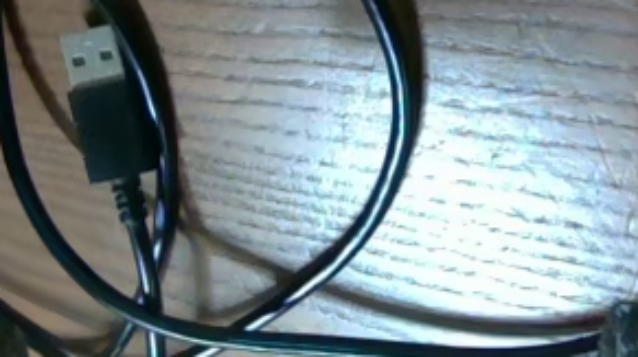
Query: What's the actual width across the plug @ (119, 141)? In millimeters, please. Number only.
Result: 15
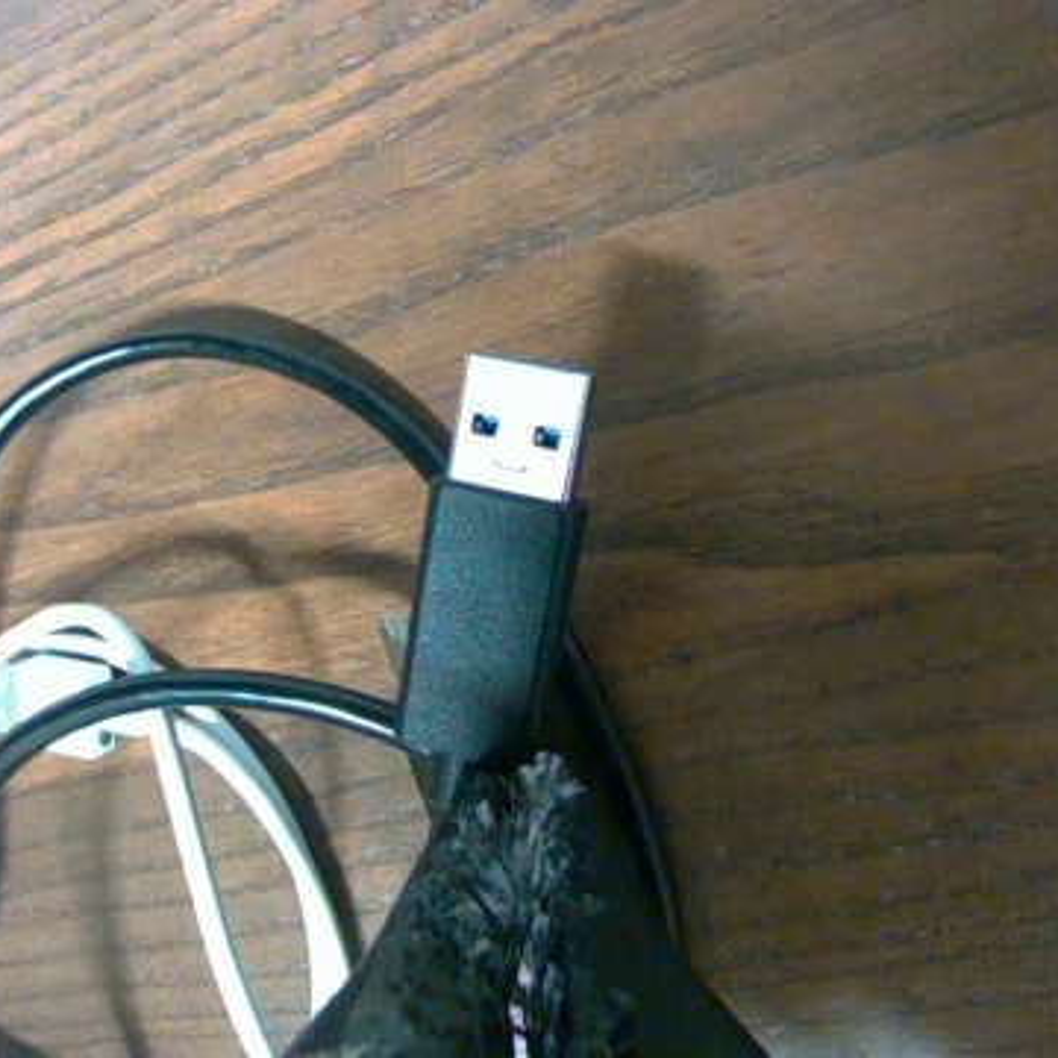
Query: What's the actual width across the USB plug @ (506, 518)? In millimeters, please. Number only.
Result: 14
